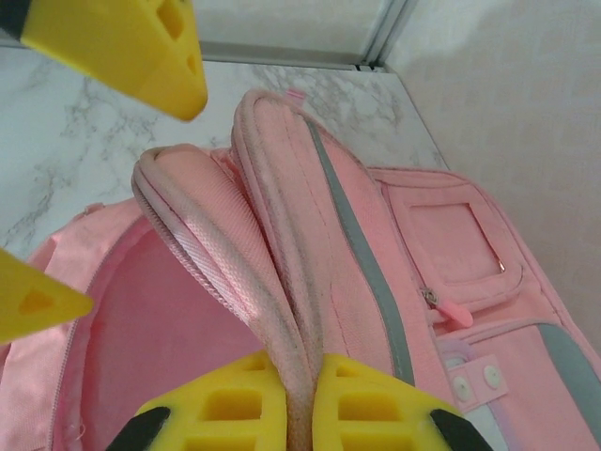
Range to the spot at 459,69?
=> 50.0 centimetres
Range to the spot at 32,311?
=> 7.7 centimetres
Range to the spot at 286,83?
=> 53.3 centimetres
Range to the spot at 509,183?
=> 44.4 centimetres
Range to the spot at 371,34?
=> 62.8 centimetres
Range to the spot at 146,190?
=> 10.1 centimetres
